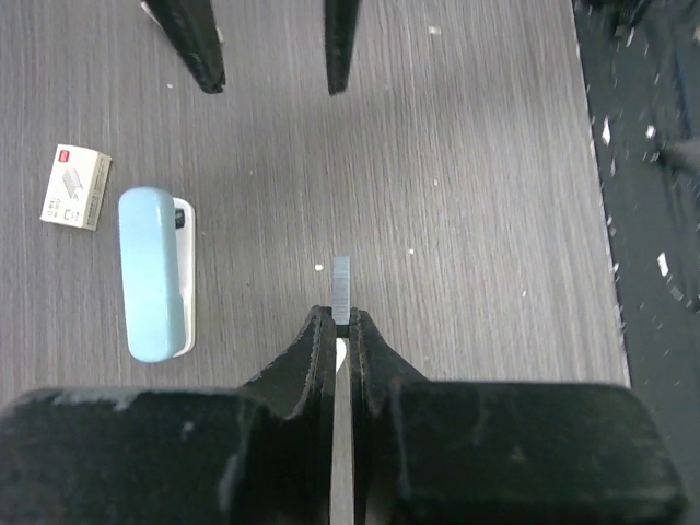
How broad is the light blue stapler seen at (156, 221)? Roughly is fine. I'd say 0.04 m.
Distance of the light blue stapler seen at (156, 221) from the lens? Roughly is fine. About 0.25 m from the camera.
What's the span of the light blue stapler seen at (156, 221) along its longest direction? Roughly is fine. Best guess, 0.10 m.
